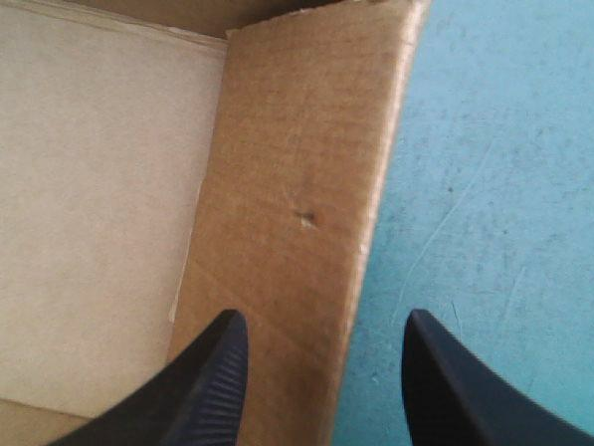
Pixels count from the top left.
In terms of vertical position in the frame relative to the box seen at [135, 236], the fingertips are further down.
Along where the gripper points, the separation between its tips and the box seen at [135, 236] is 99mm.
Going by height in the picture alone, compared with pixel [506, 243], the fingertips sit lower.
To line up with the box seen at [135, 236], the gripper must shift left.
